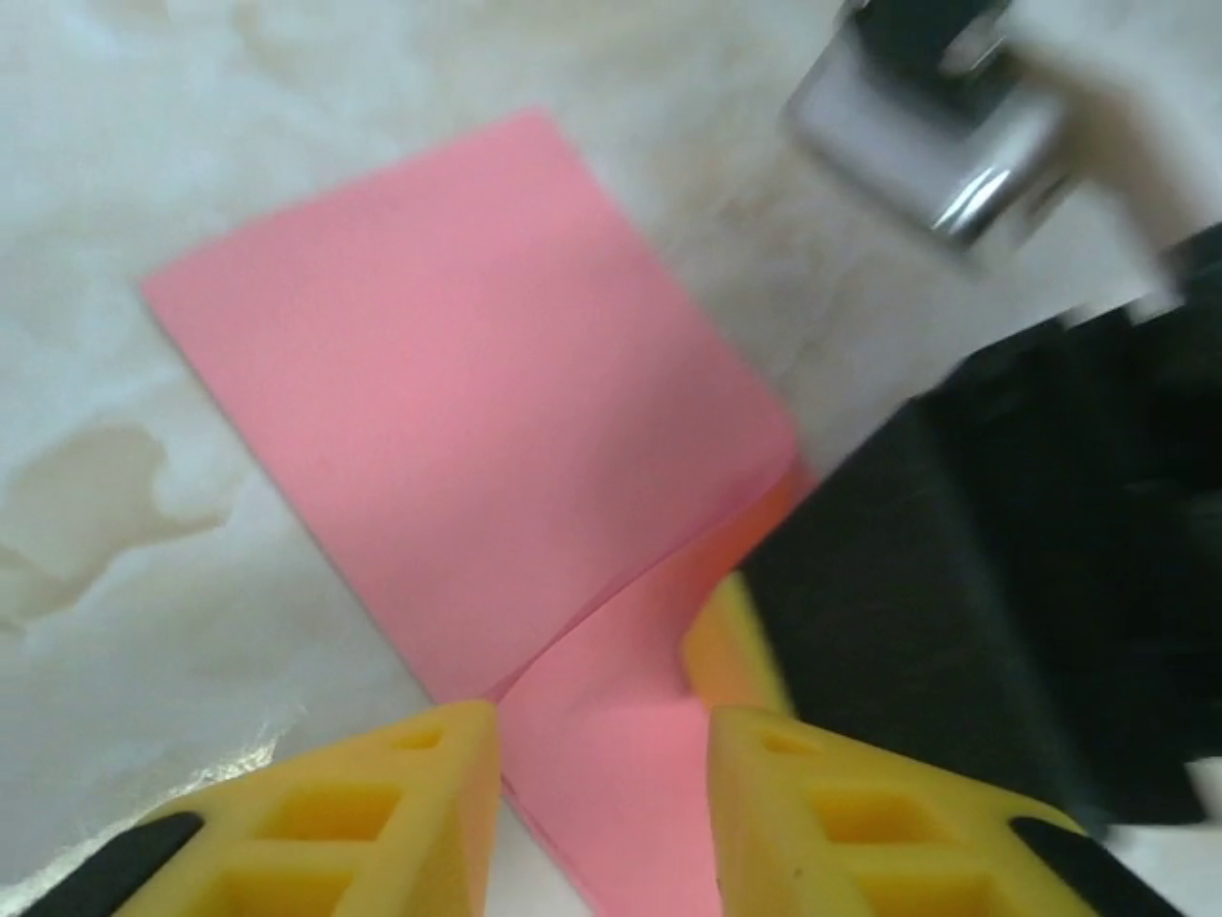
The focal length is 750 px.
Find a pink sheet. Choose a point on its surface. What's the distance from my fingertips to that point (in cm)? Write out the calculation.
Where the fingertips would meet: pixel (605, 739), depth ≈ 9.4 cm
Pink sheet: pixel (468, 373), depth ≈ 15.4 cm
Ahead = object depth − fingertip depth = 15.4 − 9.4 = 6.0 cm
Right of the fingertips ≈ -2.7 cm
Down from the fingertips ≈ -5.3 cm
Distance = √(ahead² + right² + down²) = √(6.0² + (-2.7)² + (-5.3)²) = 8.4 cm
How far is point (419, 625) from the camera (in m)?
0.139
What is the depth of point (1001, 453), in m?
0.090
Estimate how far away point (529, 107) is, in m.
0.174
